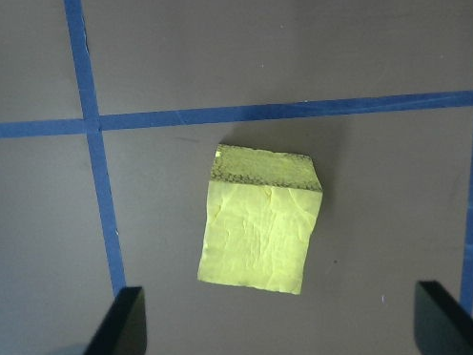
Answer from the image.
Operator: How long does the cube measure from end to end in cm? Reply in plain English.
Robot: 8.2 cm, roughly.
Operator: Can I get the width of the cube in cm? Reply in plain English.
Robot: 5.6 cm wide.
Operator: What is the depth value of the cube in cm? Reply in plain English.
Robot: Maybe 23.1 cm.
